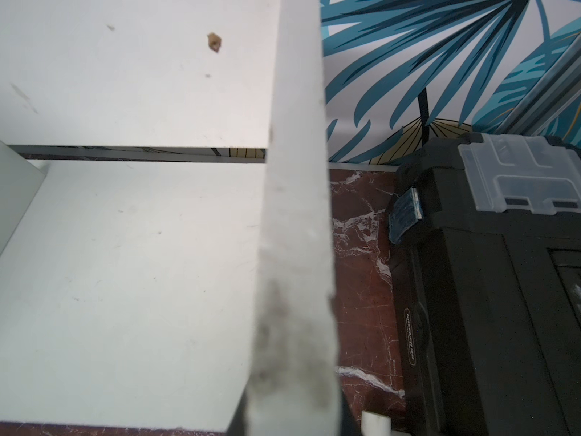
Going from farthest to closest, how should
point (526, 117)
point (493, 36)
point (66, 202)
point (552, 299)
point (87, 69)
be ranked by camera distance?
point (526, 117) → point (493, 36) → point (552, 299) → point (66, 202) → point (87, 69)

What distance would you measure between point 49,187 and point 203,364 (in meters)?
0.156

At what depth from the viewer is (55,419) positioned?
0.377 ft

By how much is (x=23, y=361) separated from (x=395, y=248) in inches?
14.75

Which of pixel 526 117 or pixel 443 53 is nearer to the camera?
pixel 443 53

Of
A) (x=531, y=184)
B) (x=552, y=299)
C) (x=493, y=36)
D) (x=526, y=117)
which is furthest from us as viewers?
(x=526, y=117)

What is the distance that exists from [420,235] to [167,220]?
263mm

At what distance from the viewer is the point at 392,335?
1.186 feet

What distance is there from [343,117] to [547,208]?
29.4cm

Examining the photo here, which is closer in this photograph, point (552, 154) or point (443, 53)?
point (552, 154)

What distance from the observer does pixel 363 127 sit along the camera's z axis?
0.444 meters

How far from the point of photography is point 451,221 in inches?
9.71

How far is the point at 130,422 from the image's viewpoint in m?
0.114

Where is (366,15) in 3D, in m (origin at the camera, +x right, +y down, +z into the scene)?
(0.096, -0.236, 0.301)

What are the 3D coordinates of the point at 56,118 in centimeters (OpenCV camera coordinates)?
(-11.6, -4.6, 12.2)

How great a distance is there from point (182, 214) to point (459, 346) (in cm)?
25.0

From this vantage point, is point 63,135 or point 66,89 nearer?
point 66,89

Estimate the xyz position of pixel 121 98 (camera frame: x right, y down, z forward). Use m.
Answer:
(-0.075, -0.049, 0.109)

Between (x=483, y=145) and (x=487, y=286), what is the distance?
0.153 metres

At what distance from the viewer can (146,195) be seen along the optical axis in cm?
15.7

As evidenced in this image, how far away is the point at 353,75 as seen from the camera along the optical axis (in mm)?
365

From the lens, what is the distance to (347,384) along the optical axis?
33.6 cm

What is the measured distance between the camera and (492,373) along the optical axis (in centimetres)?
19.0
